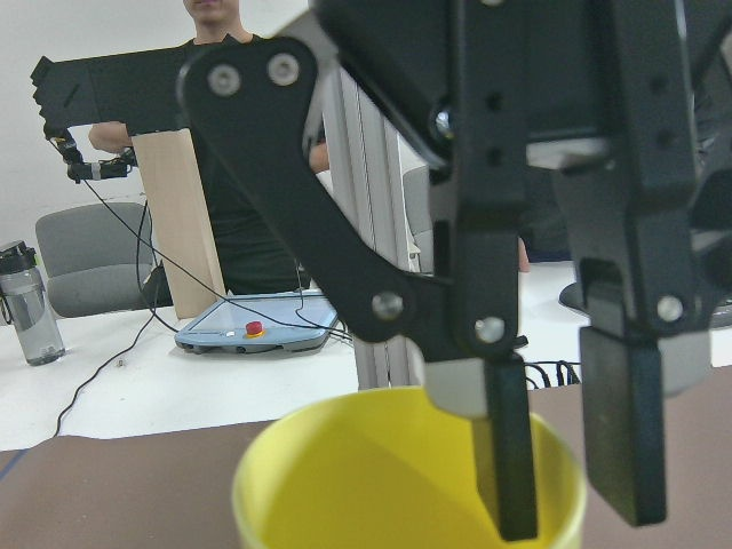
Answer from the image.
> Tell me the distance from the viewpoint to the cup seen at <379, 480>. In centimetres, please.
16 centimetres
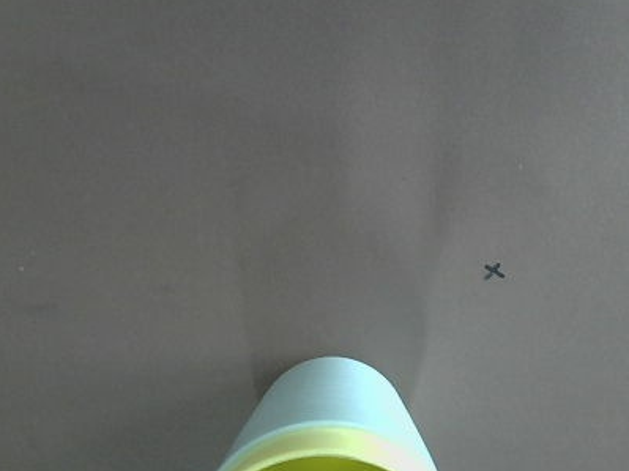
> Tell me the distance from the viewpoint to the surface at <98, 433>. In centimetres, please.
29 centimetres
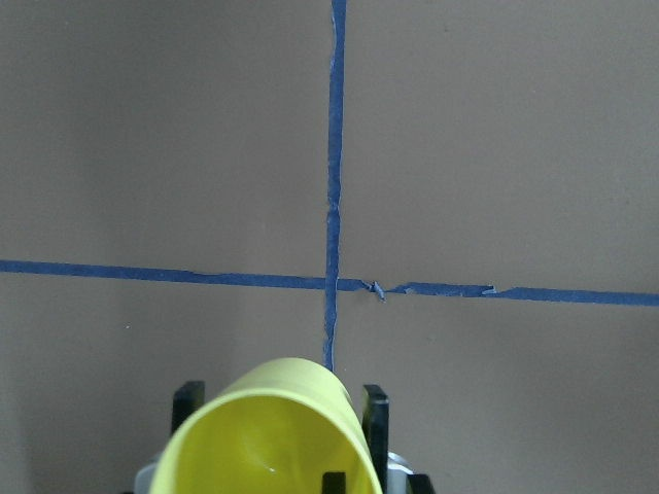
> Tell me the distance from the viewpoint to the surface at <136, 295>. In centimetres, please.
38 centimetres
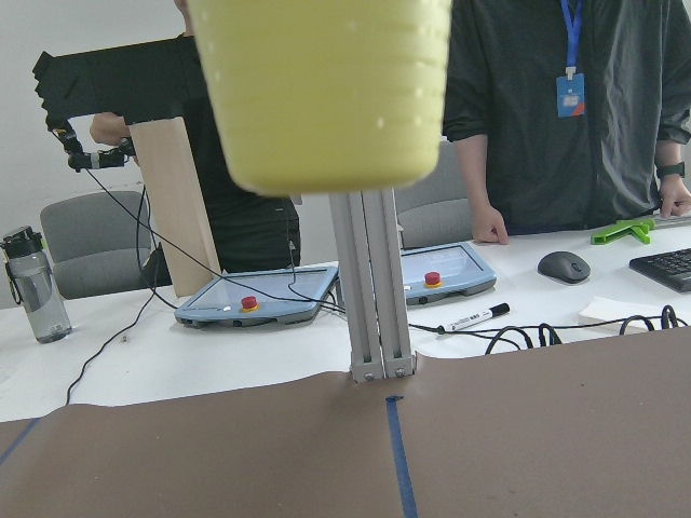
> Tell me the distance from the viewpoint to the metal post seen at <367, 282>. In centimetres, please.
50 centimetres
